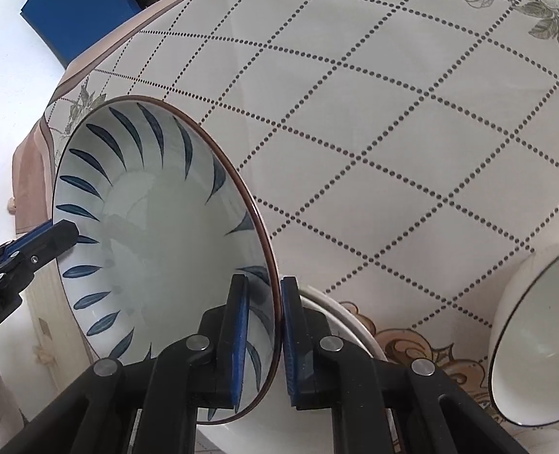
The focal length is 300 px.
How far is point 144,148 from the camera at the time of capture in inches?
5.39

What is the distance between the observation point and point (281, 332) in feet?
0.325

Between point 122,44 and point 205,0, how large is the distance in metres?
0.140

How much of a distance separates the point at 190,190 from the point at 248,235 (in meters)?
0.038

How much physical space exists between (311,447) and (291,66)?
31.0 cm

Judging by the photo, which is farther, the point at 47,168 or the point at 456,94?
the point at 47,168

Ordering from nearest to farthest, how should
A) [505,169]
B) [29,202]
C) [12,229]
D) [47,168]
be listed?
1. [505,169]
2. [47,168]
3. [29,202]
4. [12,229]

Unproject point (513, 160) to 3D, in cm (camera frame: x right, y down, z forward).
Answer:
(14.8, -3.8, 14.3)

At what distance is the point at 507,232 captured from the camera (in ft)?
0.495

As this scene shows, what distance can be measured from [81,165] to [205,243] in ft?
0.318

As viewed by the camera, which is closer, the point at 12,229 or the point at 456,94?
the point at 456,94

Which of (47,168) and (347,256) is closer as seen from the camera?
(347,256)

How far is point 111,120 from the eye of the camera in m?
0.129

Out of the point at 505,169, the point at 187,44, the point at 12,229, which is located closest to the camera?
the point at 505,169

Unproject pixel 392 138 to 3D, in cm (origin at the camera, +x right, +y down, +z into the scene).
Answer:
(7.3, -5.6, 17.7)

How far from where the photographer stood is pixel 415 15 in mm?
151

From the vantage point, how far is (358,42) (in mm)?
174

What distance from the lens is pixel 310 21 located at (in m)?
0.185

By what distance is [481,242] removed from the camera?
160mm

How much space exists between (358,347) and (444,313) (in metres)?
0.136

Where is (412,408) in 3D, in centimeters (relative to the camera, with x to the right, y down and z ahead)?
(3.4, 4.5, 6.0)

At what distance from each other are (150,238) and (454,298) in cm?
19.4

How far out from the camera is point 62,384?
606 millimetres
